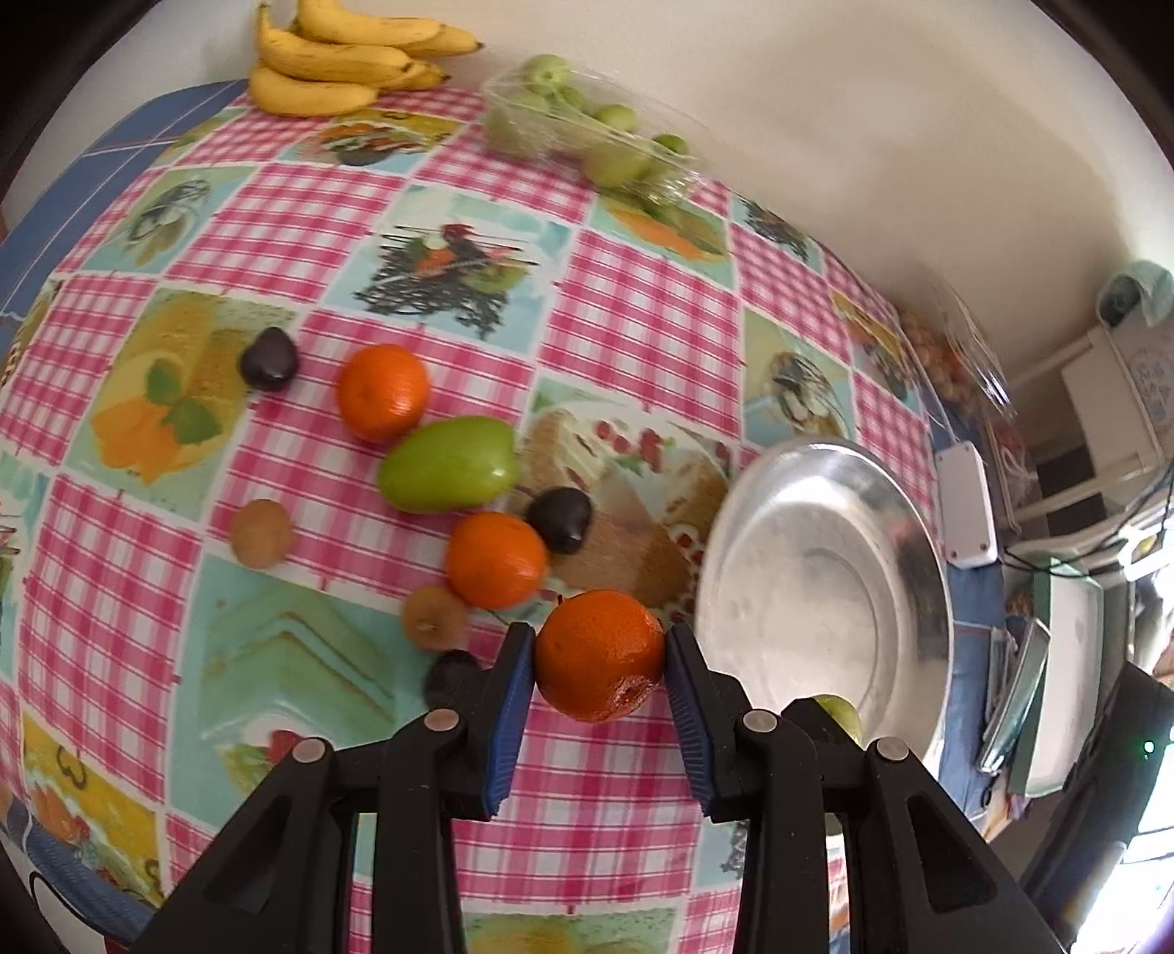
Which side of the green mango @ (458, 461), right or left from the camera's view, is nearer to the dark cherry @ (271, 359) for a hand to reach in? left
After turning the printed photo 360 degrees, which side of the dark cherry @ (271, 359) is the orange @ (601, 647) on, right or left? right
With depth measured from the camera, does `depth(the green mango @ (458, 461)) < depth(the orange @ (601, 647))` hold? no
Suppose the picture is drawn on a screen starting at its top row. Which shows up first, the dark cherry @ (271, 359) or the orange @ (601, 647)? the dark cherry
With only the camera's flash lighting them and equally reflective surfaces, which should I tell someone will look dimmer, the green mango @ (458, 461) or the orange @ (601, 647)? the green mango
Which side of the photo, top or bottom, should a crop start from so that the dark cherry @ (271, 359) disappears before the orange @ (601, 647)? top
